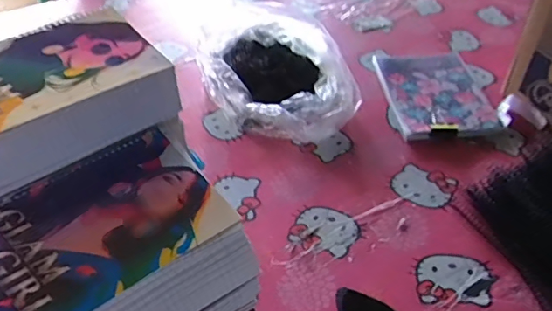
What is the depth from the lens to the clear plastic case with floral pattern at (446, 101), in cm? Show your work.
Edge pixels: (373, 56), (503, 129)
Physical span across the view ~ 24.8 cm
Apparent span = sqrt((503 - 373)**2 + (129 - 56)**2) = 149 px
Focal length ~ 490 px
Distance from the camera = focal length * physical span / apparent span = 490 * 24.8 / 149 = 81.6 cm
